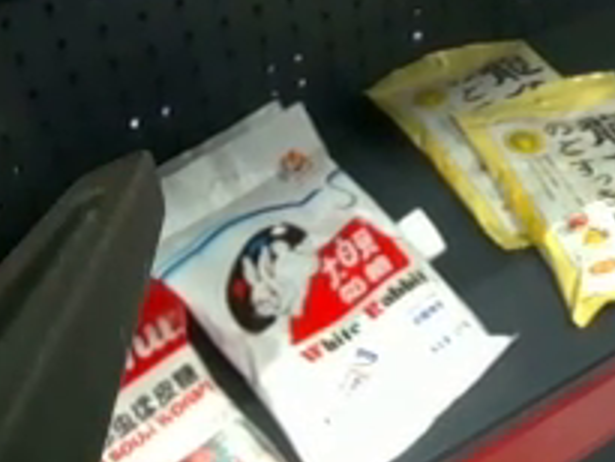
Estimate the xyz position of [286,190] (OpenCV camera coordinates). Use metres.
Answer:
(-0.010, -0.022, 0.582)

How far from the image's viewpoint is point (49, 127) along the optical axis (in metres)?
0.610

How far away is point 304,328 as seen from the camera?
0.521m

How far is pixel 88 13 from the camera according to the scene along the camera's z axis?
0.579m

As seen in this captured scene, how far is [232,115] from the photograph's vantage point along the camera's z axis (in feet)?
2.183

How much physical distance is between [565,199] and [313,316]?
0.175 m

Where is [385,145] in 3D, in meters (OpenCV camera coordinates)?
(0.054, -0.057, 0.664)

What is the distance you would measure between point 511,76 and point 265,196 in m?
0.213

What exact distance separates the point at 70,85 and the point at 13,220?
0.311 feet

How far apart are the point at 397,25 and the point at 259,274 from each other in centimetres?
24.0

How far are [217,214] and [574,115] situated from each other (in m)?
0.245

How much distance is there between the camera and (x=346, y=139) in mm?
671

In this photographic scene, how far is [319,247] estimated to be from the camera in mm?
550

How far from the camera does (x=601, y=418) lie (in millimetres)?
538

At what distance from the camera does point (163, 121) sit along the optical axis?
2.113ft

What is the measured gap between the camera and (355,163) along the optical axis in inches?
25.80

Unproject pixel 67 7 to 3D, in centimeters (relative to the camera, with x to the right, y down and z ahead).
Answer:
(-13.0, -12.4, 57.2)
